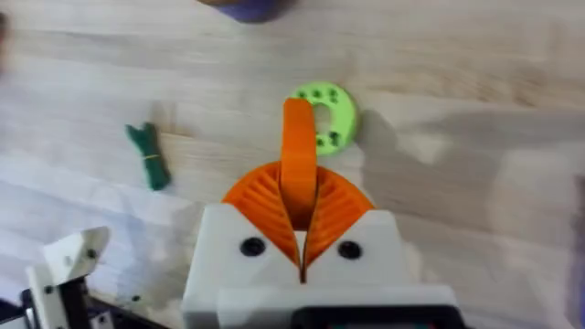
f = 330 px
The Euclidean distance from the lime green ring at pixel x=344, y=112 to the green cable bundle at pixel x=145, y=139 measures 29 cm.
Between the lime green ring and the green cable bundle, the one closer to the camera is the lime green ring.
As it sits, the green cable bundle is 3 cm tall.
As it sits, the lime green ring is 2 cm tall.
